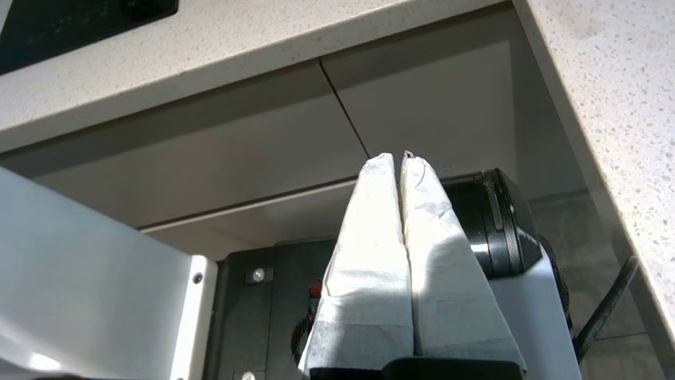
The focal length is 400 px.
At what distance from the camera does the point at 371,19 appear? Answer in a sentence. Relative to the camera, the point at 371,19 sits at a depth of 42.4 cm.
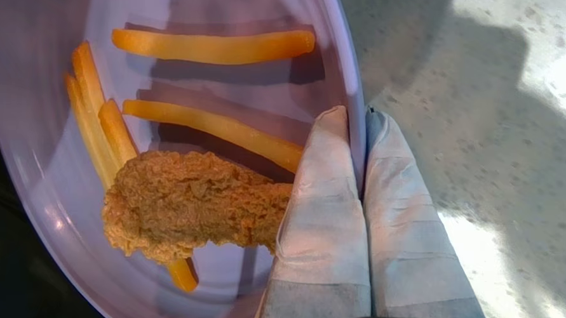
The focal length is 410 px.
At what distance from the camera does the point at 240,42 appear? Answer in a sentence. Relative to the camera, the point at 240,42 sits at a depth of 16.0 cm.
